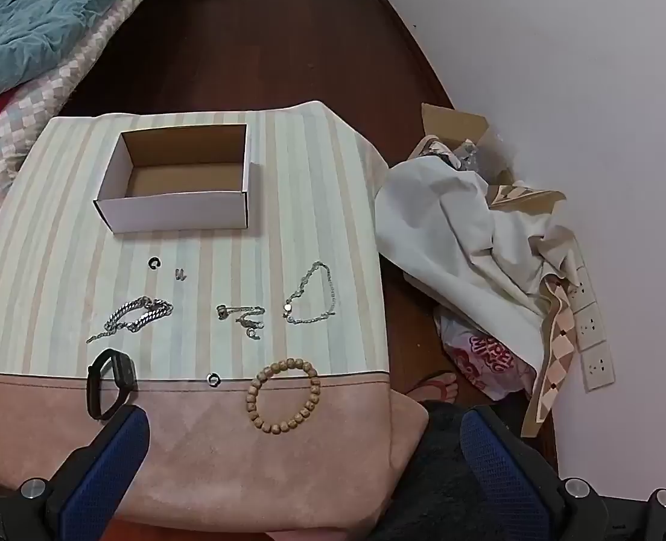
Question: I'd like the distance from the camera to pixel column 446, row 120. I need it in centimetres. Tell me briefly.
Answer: Seen from the camera, pixel column 446, row 120 lies at a depth of 99.7 centimetres.

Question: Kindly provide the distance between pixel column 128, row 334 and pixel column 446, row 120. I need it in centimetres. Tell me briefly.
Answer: The distance separating pixel column 128, row 334 and pixel column 446, row 120 is roughly 98.9 centimetres.

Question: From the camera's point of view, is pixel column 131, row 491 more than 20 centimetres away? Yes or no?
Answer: Yes

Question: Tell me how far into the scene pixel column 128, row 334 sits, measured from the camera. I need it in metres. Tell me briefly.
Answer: From the lens, pixel column 128, row 334 is about 0.361 metres away.

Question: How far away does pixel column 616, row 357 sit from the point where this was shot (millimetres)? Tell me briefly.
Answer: The range from the camera to pixel column 616, row 357 is 595 millimetres.

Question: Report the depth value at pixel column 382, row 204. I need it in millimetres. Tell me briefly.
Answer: The camera sees pixel column 382, row 204 at a depth of 955 millimetres.

